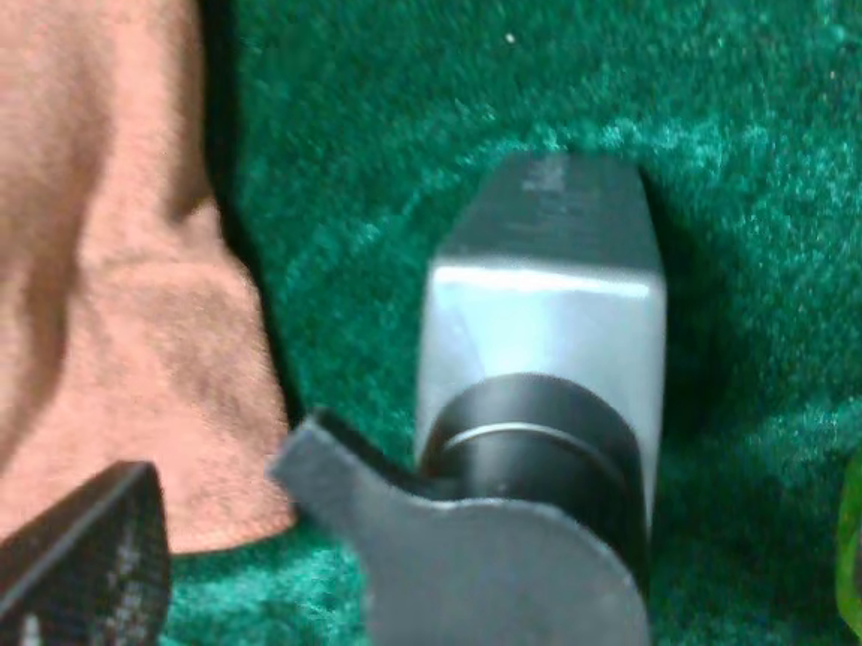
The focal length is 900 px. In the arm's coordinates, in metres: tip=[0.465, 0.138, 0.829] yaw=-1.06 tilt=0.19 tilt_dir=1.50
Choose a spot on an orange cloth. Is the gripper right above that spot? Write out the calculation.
Orange cloth: pixel (135, 358)
Where the gripper would land: (510, 524)
Error right in the picture ≈ -0.102 m
Error up in the picture ≈ -0.014 m, ignoring height (the point only appears above the landing spot because of the viewpoint)
Picture right, in the arm's axes = (cos(yaw), sin(yaw)) = (cos(-1.06), sin(-1.06)) = (0.489, -0.872)
Picture up, in the arm's axes = (-sin(yaw), cos(yaw)) = (0.872, 0.489)
Move = error right * picture right + error up * picture up = -0.102 * (0.489, -0.872) + (-0.014) * (0.872, 0.489) = (-0.062, 0.082) m
New position = tip + move = (0.465, 0.138) + (-0.062, 0.082) = (0.403, 0.220) m
Length of the move = sqrt((-0.062)^2 + 0.082^2) = 0.103 m
Lined up (within 0.02 m)? 0.103 >= 0.02, so no
